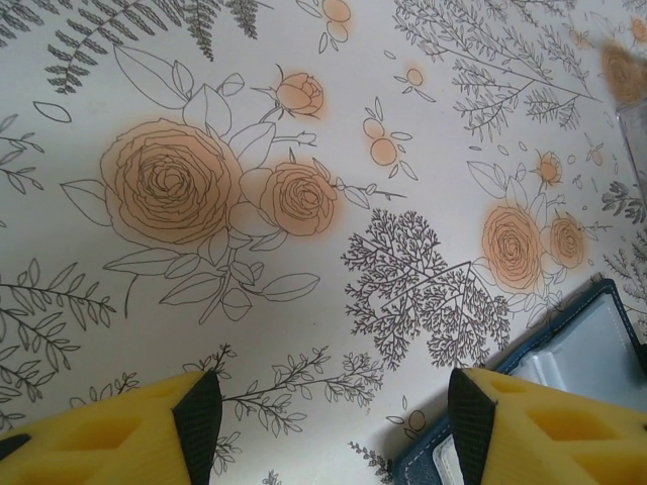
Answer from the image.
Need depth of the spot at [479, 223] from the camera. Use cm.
17.4
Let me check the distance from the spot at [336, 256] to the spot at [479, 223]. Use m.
0.074
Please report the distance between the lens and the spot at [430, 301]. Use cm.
15.4
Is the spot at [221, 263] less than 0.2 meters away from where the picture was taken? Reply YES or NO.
YES
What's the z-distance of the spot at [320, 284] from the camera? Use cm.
13.5
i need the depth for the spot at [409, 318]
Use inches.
5.9
